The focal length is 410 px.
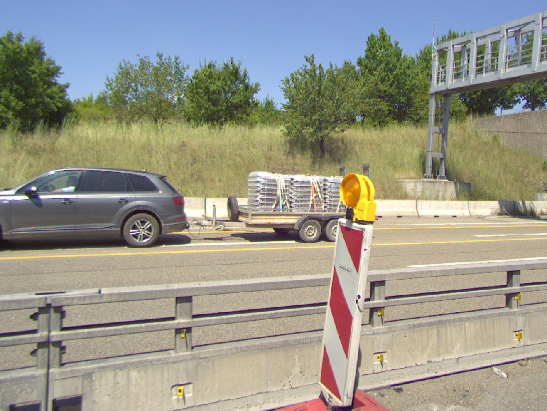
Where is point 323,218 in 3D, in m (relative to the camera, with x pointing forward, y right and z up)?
(11.05, 1.37, -0.34)

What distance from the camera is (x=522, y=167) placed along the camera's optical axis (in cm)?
2950

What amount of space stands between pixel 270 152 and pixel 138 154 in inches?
285

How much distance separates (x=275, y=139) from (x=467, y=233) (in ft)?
48.2

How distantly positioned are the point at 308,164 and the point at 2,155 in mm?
14697

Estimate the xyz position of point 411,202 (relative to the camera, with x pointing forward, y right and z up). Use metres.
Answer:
(20.19, 6.97, 0.15)

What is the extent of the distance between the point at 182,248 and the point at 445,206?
53.5 ft

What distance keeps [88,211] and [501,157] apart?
3074cm

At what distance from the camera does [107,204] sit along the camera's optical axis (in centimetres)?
911

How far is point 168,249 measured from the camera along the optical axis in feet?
28.5

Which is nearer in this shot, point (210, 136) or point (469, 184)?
point (210, 136)

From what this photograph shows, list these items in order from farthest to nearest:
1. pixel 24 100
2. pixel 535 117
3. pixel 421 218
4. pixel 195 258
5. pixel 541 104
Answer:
pixel 541 104
pixel 535 117
pixel 24 100
pixel 421 218
pixel 195 258

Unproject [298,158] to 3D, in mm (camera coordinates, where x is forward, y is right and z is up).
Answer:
(24039, 1500, 2657)

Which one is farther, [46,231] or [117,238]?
[117,238]

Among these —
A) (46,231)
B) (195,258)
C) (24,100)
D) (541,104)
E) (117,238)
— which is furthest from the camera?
(541,104)

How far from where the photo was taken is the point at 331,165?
2395 centimetres

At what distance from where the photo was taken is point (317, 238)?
1079 cm

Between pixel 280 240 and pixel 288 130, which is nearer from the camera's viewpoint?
pixel 280 240

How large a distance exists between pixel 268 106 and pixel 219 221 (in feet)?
152

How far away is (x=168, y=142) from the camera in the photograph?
22.0m

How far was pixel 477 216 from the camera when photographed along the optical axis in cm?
1943

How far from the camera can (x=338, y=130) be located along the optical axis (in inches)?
1112

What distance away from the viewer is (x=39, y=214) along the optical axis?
873cm
